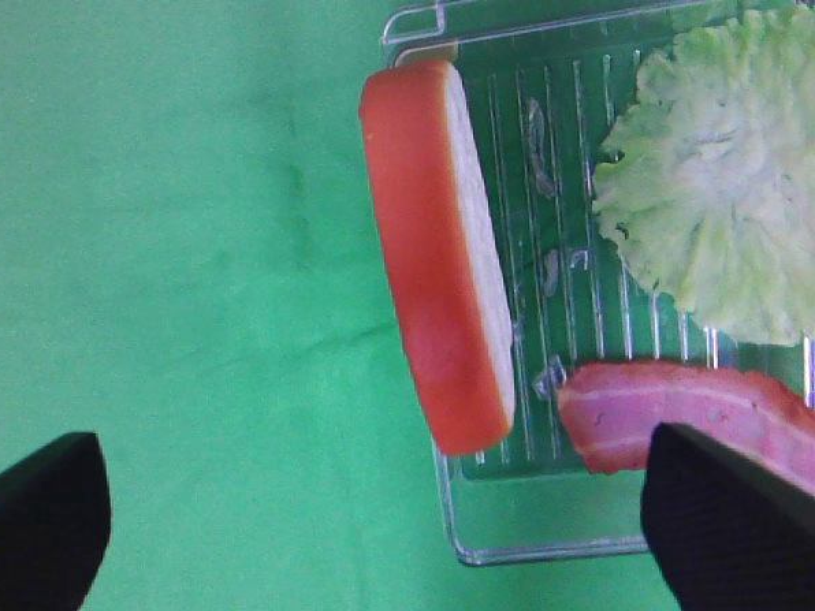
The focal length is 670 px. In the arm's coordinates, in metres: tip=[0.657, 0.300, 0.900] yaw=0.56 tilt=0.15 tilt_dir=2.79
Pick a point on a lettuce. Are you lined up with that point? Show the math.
Lettuce: pixel (703, 201)
Going straight down, the gripper lands at: (404, 274)
Offset right in the image ≈ 0.116 m
Offset up in the image ≈ 0.034 m
Image right, in the arm's axes = (cos(yaw), sin(yaw)) = (cos(0.56), sin(0.56)) = (0.847, 0.531)
Image up, in the arm's axes = (-sin(yaw), cos(yaw)) = (-0.531, 0.847)
Move = offset right × image right + offset up × image up = 0.116 × (0.847, 0.531) + 0.034 × (-0.531, 0.847) = (0.080, 0.090) m
Target = tip + move = (0.657, 0.300) + (0.080, 0.090) = (0.737, 0.390) m
Length of the move = √(0.080² + 0.090²) = 0.120 m
Lined up (within 0.02 m)? 0.120 ≥ 0.02, so no
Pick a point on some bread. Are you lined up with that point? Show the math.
Bread: pixel (424, 170)
Going straight down, the gripper lands at: (404, 274)
Offset right in the image ≈ 0.007 m
Offset up in the image ≈ 0.052 m
Image right, in the arm's axes = (cos(yaw), sin(yaw)) = (cos(0.56), sin(0.56)) = (0.847, 0.531)
Image up, in the arm's axes = (-sin(yaw), cos(yaw)) = (-0.531, 0.847)
Move = offset right × image right + offset up × image up = 0.007 × (0.847, 0.531) + 0.052 × (-0.531, 0.847) = (-0.022, 0.048) m
Target = tip + move = (0.657, 0.300) + (-0.022, 0.048) = (0.635, 0.348) m
Length of the move = √((-0.022)² + 0.048²) = 0.053 m
Lined up (within 0.02 m)? 0.053 ≥ 0.02, so no
